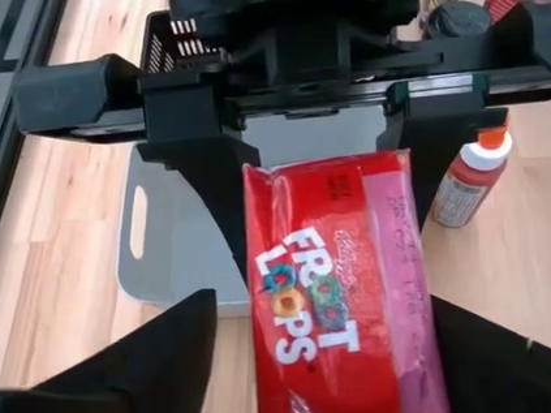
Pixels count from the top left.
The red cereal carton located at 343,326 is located two centimetres from the end effector's fingertips.
